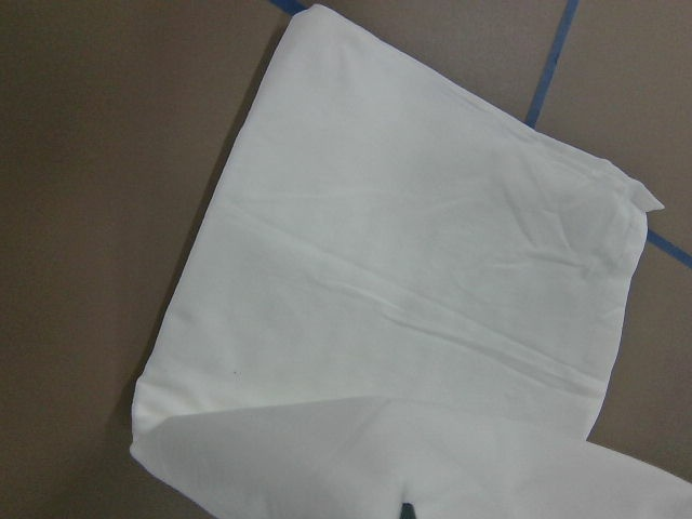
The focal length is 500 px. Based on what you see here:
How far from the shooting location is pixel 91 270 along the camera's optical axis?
0.282 meters

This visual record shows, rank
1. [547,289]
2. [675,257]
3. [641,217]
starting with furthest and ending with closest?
1. [675,257]
2. [641,217]
3. [547,289]

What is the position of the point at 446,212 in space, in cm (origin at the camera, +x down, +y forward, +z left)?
(-3.5, 35.5, -7.0)

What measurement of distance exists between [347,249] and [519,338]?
0.156 metres

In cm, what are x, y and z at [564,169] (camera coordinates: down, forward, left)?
(-7.2, 38.7, -16.8)

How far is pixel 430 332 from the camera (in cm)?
35.3

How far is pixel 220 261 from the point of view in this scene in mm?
305

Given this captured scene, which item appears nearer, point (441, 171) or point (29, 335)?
point (29, 335)

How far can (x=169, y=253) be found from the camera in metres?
0.296

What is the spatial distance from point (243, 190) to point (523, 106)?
0.726 feet

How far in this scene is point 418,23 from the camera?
0.346m

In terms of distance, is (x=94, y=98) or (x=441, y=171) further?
(x=441, y=171)

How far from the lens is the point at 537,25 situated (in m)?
0.380

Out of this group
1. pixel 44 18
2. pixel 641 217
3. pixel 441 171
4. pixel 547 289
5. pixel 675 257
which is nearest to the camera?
pixel 44 18

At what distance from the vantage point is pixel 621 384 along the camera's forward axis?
42.6 centimetres

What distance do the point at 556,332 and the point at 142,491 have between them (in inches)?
12.27

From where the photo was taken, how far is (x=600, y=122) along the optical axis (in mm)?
407

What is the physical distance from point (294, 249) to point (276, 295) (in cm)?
3.1

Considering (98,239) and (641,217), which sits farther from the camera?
(641,217)

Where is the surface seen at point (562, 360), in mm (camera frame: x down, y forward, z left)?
(78, 398, -171)

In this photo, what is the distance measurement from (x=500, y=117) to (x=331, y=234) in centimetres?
15.6

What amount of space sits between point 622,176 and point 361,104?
22.7cm

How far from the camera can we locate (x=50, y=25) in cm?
27.1
